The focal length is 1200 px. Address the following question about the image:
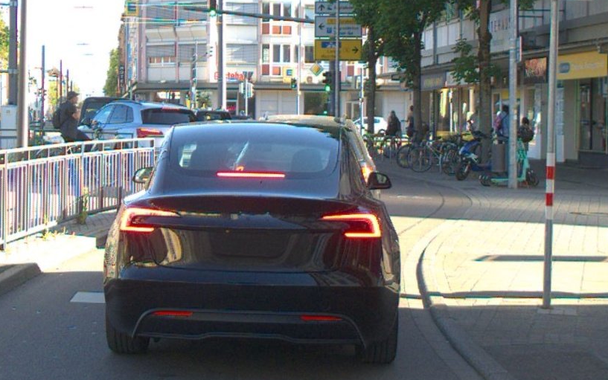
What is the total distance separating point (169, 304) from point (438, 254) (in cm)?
675

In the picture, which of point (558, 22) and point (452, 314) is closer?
point (452, 314)

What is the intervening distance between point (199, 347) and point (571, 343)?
8.94 feet

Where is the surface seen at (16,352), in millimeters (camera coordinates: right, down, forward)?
(-1817, 986, 7522)

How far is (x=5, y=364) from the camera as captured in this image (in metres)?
7.19

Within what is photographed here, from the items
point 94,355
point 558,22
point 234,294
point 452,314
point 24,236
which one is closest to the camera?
point 234,294

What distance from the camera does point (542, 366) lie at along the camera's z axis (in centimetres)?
754

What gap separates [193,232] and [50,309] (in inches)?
107

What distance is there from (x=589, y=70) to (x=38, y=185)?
21.8 meters

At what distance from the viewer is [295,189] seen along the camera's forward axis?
22.7 ft

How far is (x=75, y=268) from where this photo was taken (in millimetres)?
11393

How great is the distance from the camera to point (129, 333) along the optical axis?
740 centimetres

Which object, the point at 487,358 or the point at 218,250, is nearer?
the point at 218,250

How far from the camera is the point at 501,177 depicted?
27.5m

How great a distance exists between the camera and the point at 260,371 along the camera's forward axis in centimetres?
711

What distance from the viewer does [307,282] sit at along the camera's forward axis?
6.88m

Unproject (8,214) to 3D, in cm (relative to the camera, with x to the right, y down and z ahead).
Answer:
(-285, 23, 1145)

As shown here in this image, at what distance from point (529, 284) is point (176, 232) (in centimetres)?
495

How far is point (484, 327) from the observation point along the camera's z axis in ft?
29.1

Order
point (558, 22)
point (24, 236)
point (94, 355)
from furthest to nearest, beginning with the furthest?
point (558, 22)
point (24, 236)
point (94, 355)

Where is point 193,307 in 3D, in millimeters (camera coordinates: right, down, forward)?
(-634, 642, 6893)

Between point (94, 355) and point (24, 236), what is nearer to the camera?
point (94, 355)

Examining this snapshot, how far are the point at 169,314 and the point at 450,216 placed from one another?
11537mm
